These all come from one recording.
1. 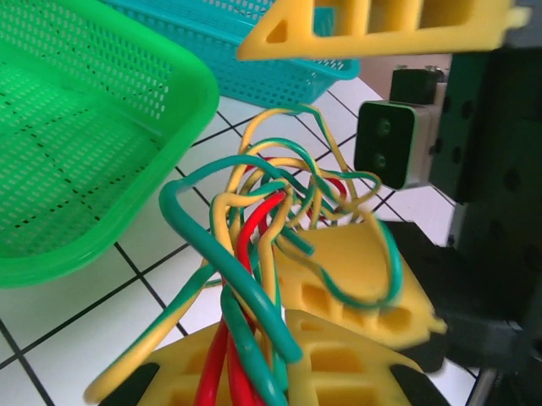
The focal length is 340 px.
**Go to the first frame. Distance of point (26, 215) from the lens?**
around 29.4 cm

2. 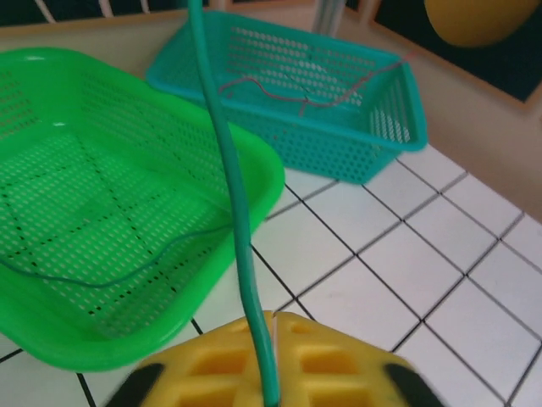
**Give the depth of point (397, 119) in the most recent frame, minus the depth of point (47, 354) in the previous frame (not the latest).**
22.8 cm

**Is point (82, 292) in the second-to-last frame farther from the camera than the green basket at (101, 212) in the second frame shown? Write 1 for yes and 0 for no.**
0

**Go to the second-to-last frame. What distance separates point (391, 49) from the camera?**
around 7.5 cm

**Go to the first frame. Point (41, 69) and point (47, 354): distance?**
around 30.9 cm

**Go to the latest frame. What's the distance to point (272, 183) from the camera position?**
around 32.3 cm

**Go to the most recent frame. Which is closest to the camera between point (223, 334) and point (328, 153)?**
point (223, 334)

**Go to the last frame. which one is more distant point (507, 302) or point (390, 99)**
point (390, 99)

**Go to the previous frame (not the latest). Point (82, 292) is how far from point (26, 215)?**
around 8.8 cm

